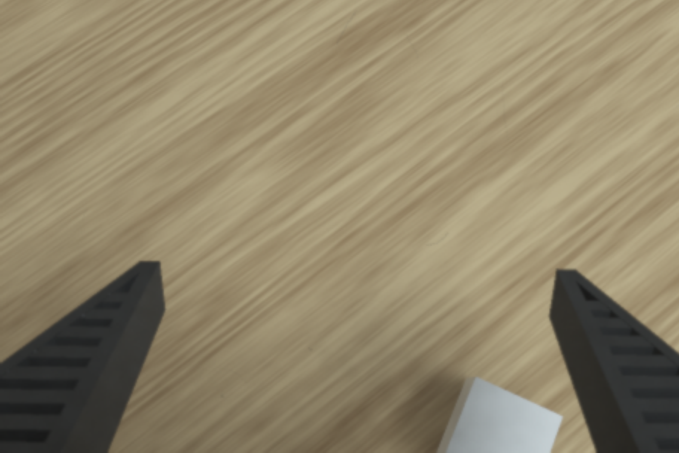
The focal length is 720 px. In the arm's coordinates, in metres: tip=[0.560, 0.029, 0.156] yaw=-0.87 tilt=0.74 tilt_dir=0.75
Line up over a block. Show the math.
Block: at (498, 422)
Where the gripper would land if it went straight down: (367, 320)
Offset right in the image ≈ 0.033 m
Offset up in the image ≈ -0.026 m
Image right, in the arm's axes = (cos(yaw), sin(yaw)) = (cos(-0.87), sin(-0.87)) = (0.645, -0.764)
Image up, in the arm's axes = (-sin(yaw), cos(yaw)) = (0.764, 0.645)
Move = offset right · image right + offset up · image up = 0.033 · (0.645, -0.764) + (-0.026) · (0.764, 0.645) = (0.001, -0.042) m
New position = tip + move = (0.560, 0.029) + (0.001, -0.042) = (0.561, -0.013) m
Distance to move = √(0.001² + (-0.042)²) = 0.042 m
Lined up already (within 0.02 m)? 0.042 ≥ 0.02, so no
